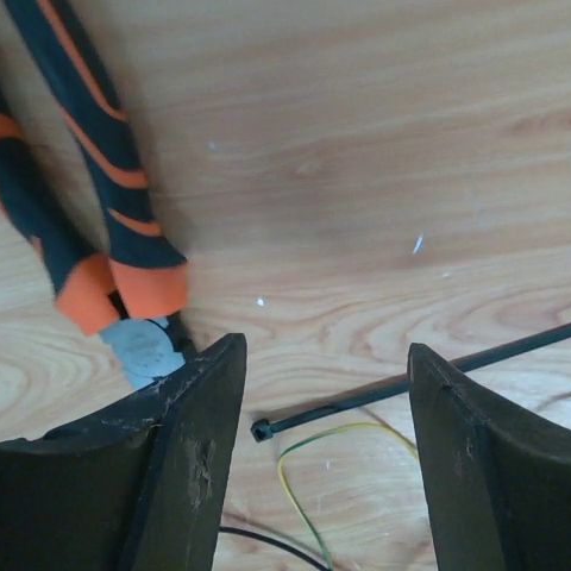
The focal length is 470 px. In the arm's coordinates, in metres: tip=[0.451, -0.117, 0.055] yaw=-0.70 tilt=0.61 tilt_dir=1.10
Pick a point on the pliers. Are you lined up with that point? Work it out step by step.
Pliers: at (124, 296)
Where the gripper would land if it went straight down: (338, 314)
Offset right in the image ≈ -0.075 m
Offset up in the image ≈ 0.009 m
Image right, in the arm's axes = (cos(yaw), sin(yaw)) = (cos(-0.70), sin(-0.70)) = (0.765, -0.644)
Image up, in the arm's axes = (-sin(yaw), cos(yaw)) = (0.644, 0.765)
Move = offset right × image right + offset up × image up = -0.075 × (0.765, -0.644) + 0.009 × (0.644, 0.765) = (-0.052, 0.055) m
Target = tip + move = (0.451, -0.117) + (-0.052, 0.055) = (0.399, -0.062) m
Length of the move = √((-0.052)² + 0.055²) = 0.076 m
Lined up (within 0.02 m)? 0.076 ≥ 0.02, so no
